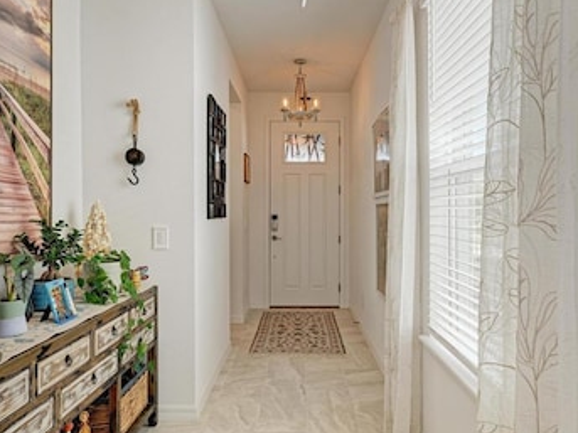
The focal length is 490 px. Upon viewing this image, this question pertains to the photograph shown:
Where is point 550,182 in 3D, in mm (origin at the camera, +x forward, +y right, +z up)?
(1105, 593, 77)

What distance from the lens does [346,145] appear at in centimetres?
593

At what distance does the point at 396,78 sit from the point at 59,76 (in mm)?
1781

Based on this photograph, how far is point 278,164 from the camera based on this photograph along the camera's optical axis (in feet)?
19.7

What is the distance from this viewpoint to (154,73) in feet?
9.21

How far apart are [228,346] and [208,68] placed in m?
2.23

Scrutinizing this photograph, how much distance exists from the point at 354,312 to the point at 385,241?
6.57 feet

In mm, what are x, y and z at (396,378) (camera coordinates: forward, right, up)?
(2480, 543, -809)

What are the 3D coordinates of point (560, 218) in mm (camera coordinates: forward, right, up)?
(1096, 610, -3)

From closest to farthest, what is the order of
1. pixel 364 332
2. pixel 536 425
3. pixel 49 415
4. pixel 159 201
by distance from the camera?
pixel 536 425, pixel 49 415, pixel 159 201, pixel 364 332

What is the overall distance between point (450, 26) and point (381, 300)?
2.26 metres

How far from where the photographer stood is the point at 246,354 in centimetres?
410

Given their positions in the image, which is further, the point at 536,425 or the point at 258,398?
the point at 258,398

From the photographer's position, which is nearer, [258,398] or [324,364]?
[258,398]

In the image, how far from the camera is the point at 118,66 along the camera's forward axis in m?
2.80

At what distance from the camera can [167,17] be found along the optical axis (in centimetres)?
281

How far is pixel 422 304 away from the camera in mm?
2475

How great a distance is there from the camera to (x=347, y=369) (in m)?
3.71

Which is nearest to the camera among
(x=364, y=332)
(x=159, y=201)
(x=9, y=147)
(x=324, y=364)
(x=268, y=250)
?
(x=9, y=147)

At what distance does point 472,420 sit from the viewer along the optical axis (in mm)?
1768

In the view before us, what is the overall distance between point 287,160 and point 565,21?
16.3ft

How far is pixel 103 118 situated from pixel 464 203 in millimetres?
2013

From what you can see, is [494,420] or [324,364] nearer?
[494,420]
